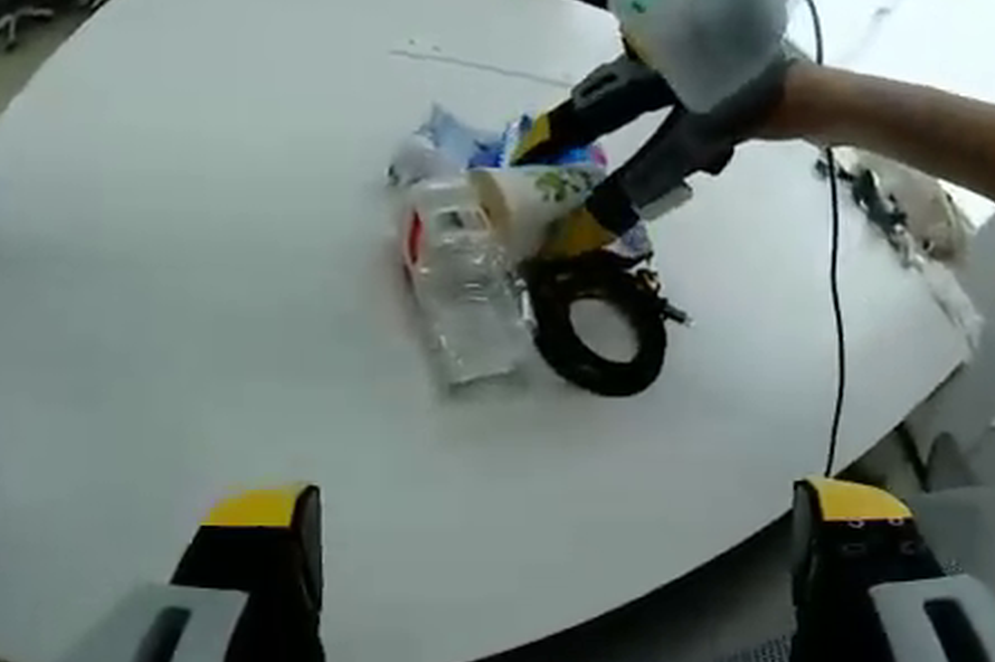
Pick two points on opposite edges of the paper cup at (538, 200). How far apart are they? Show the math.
Real size ≈ 4.9 cm
Edges: (537, 165), (541, 243)
Size in pixels = √((541 - 537)² + (243 - 165)²) = 78 px
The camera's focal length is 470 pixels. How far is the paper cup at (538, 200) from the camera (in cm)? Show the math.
Distance from the camera = focal length · real size / size in pixels = 470 · 4.9 / 78 = 29.5 cm
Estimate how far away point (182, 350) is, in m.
0.20
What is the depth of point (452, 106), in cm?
45.9
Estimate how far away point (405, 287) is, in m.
0.29
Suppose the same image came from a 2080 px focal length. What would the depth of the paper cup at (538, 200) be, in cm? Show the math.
Distance from the camera = focal length · real size / size in pixels = 2080 · 4.9 / 78 = 130.7 cm
